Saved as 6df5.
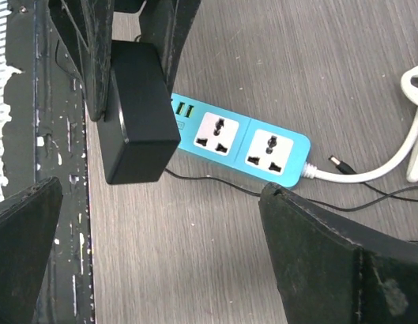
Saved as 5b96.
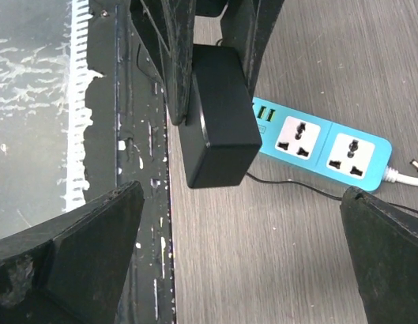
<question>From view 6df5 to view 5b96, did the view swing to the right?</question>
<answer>No.</answer>
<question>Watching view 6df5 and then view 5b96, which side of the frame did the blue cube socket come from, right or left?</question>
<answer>Left.</answer>
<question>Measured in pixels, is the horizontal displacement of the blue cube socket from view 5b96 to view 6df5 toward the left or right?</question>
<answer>Left.</answer>
